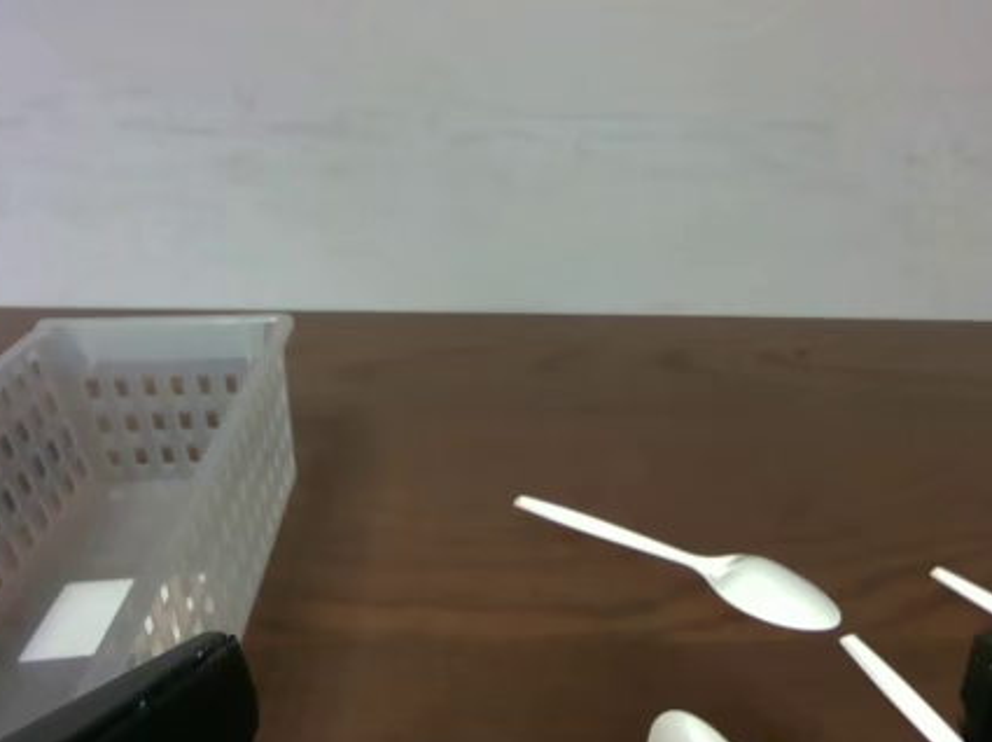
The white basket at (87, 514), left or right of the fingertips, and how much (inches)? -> Probably 10.0 in to the left.
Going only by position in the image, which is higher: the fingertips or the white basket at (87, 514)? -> In the image, the white basket at (87, 514) appears higher than the fingertips.
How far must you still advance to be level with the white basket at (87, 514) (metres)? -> 0.246 m.
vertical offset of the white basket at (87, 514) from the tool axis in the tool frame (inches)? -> It's 5.1 in down in the gripper's frame.
